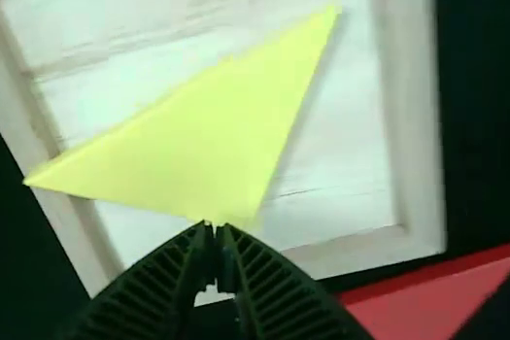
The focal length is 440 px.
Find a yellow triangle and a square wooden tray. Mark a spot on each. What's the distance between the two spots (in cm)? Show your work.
Yellow triangle: pixel (195, 137), depth ≈ 13.4 cm
Square wooden tray: pixel (414, 125), depth ≈ 13.0 cm
Gap in the image plane ≈ 6.5 cm
Depth gap = 13.4 − 13.0 = 0.4 cm
Distance = √(gap in the image plane² + depth gap²) = √(6.5² + 0.4²) = 6.5 cm
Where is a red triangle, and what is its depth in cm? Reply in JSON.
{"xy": [424, 305], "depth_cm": 16.1}
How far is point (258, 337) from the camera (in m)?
0.09
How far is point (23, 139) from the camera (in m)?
0.13
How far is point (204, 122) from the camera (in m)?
0.13
